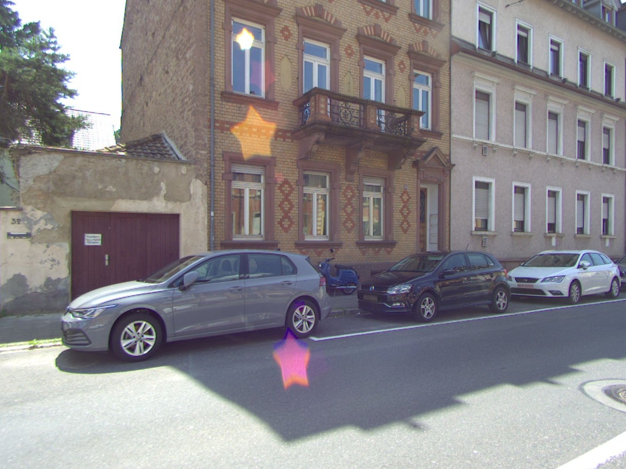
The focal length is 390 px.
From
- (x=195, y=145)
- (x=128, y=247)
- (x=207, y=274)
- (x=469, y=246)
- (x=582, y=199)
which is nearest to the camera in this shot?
(x=207, y=274)

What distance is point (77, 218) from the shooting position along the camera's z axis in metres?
8.31

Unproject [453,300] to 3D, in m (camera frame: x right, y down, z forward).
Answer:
(3.00, 1.37, 8.65)

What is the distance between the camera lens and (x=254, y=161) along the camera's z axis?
10.4 metres

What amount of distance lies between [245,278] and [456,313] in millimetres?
5292

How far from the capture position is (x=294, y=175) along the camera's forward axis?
11.1 metres

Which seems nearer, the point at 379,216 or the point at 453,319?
the point at 453,319

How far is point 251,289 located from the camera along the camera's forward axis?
6072 mm

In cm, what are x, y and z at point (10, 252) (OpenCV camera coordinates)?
(-604, 34, 748)

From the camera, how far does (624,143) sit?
858 inches

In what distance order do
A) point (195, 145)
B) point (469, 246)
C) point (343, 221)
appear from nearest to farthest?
point (195, 145) → point (343, 221) → point (469, 246)

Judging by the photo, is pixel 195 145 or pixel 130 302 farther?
pixel 195 145

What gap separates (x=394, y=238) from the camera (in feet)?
43.0

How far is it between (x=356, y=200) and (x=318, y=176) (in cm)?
138

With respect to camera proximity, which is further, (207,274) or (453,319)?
(453,319)

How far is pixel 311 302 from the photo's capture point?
6.84 m

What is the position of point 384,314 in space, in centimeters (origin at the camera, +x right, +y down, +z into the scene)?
(158, 174, 895)

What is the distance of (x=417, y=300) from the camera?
8043mm

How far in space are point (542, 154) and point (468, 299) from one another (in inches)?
462

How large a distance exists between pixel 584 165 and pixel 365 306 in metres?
16.9

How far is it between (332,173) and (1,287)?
8.46 meters

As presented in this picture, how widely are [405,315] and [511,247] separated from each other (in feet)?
32.5

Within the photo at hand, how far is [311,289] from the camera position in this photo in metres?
6.73
